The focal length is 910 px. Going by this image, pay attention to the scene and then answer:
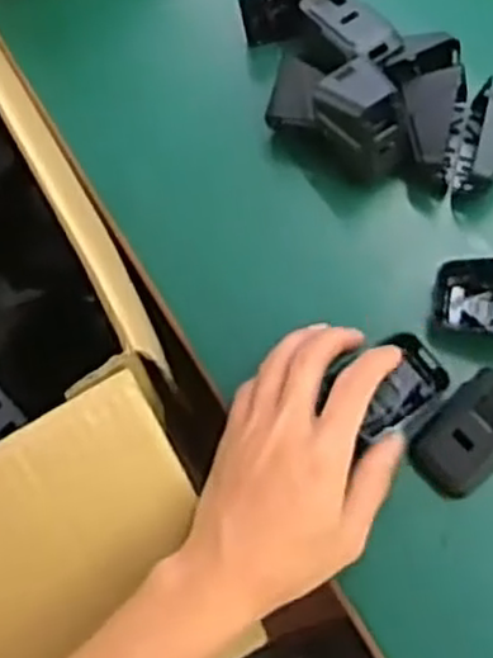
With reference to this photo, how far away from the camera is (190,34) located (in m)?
0.687

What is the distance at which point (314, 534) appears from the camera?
0.442m

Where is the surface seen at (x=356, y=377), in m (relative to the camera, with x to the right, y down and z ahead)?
(0.057, 0.024, 0.469)

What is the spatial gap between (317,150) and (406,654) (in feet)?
0.953

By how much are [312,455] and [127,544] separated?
0.336ft

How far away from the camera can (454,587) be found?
0.485m

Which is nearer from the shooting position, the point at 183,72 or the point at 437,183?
the point at 437,183

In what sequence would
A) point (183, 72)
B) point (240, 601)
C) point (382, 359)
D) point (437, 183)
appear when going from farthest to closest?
1. point (183, 72)
2. point (437, 183)
3. point (382, 359)
4. point (240, 601)

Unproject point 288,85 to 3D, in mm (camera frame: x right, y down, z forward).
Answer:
(25, -147, 535)

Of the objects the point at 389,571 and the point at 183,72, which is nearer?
the point at 389,571

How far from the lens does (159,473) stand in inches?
18.60

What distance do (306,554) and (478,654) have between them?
0.366 feet

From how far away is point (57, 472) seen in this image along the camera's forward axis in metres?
0.456

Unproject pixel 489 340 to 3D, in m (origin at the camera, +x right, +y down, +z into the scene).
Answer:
(0.137, 0.006, 0.509)

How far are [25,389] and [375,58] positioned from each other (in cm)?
30.3

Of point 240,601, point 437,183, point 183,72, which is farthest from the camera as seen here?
point 183,72

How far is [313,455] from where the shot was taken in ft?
1.484

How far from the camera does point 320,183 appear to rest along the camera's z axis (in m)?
0.557

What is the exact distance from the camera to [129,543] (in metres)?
0.468

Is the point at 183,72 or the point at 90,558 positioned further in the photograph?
the point at 183,72

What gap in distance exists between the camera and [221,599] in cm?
43.5

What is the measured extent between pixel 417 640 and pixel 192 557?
0.129 meters

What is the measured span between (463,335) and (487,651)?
0.163m
